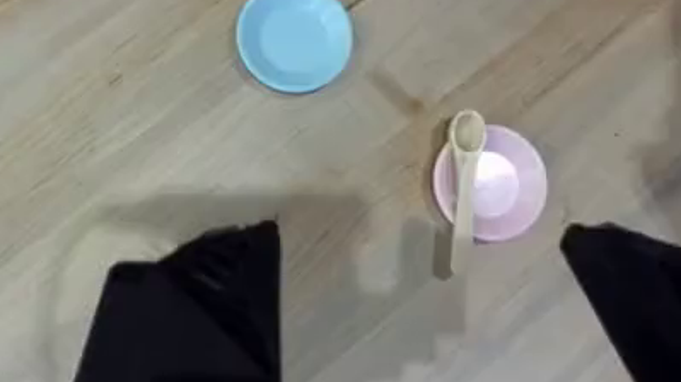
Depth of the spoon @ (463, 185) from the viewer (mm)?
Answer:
About 431 mm from the camera.
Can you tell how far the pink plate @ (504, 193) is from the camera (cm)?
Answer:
Around 44.0 cm.
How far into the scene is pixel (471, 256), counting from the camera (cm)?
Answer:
Looks like 43.5 cm.
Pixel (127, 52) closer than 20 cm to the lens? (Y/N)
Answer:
N.
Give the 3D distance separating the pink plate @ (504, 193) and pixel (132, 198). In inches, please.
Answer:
Straight line: 9.9 in.
